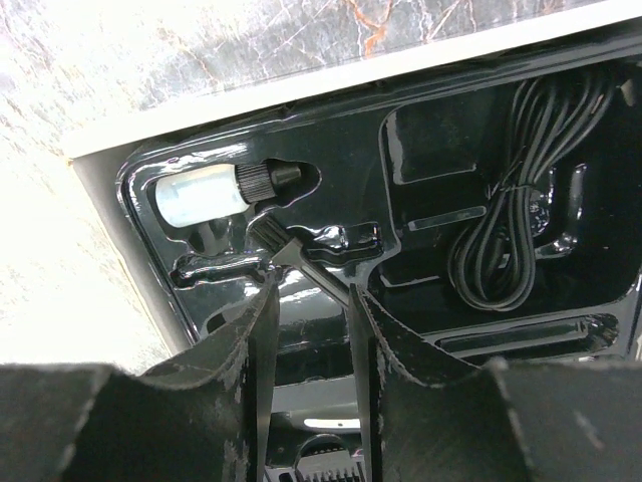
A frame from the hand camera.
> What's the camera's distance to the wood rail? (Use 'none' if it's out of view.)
none
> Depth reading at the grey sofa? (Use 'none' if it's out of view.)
none
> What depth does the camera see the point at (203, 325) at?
The point at (203, 325) sits 171 millimetres from the camera.
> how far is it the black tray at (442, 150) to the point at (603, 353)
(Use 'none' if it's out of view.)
Going straight from the black tray at (442, 150) to the point at (603, 353) covers 119 millimetres.
